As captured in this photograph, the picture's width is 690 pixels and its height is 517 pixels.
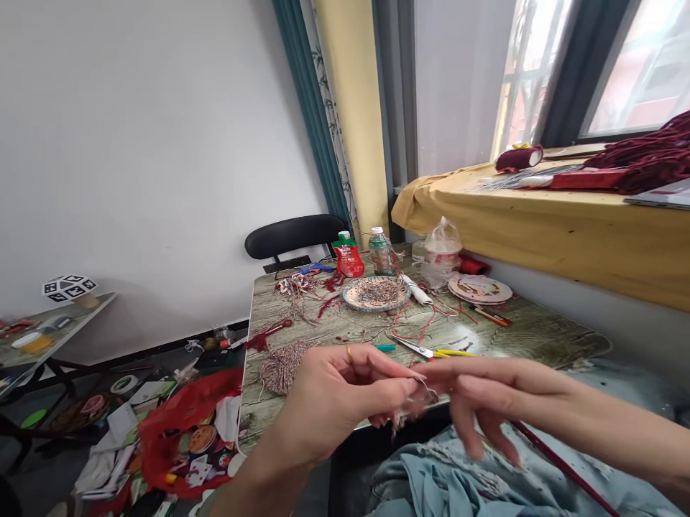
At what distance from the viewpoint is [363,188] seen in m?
0.798

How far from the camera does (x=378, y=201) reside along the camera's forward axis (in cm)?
85.5

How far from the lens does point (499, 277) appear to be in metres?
0.723

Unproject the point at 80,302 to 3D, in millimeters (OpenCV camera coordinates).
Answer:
(-1236, 272, 933)

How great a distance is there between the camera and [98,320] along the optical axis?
3.412ft

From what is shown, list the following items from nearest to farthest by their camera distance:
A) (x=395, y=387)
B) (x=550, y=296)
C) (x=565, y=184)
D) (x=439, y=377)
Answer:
(x=395, y=387) < (x=439, y=377) < (x=565, y=184) < (x=550, y=296)

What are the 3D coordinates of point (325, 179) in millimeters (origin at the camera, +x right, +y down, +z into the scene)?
(-84, -451, 962)

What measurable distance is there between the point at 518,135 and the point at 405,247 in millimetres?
801

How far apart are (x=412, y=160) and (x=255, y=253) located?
754 mm

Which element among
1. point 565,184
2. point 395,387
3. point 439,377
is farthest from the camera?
point 565,184

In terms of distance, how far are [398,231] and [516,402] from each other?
0.980 metres

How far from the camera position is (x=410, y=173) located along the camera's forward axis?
0.805 metres

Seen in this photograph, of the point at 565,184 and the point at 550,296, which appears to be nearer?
the point at 565,184

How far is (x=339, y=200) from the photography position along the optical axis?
3.197ft

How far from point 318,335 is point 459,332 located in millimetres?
315

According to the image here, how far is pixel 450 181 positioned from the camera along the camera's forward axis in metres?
0.729

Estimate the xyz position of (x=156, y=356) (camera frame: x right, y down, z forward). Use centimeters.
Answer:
(-116.2, 80.6, 127.4)

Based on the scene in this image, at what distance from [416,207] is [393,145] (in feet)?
0.965

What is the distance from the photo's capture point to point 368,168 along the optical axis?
761 mm

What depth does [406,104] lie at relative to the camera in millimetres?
673

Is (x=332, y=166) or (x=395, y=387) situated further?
(x=332, y=166)

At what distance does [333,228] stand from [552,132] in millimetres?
913

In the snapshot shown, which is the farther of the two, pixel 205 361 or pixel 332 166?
pixel 205 361
